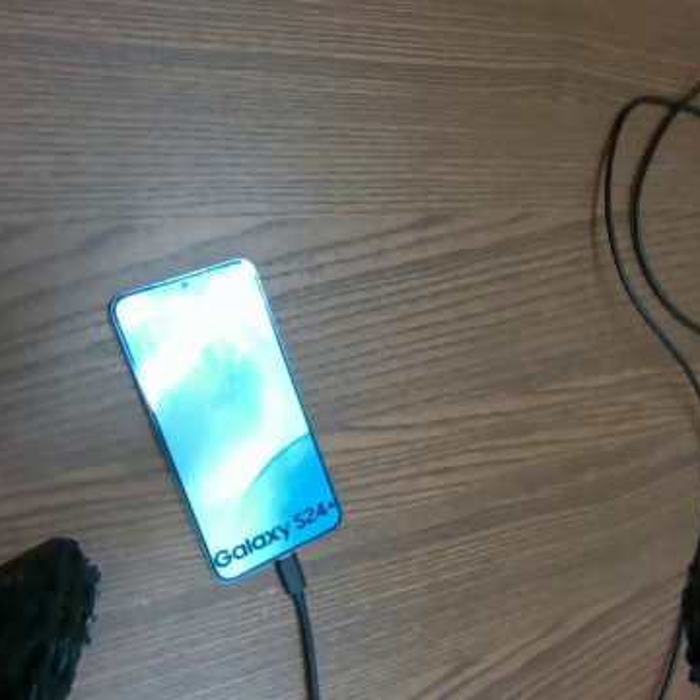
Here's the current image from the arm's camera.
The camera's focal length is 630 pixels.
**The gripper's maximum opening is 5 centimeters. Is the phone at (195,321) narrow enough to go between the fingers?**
No.

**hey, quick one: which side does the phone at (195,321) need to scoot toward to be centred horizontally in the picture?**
Right.

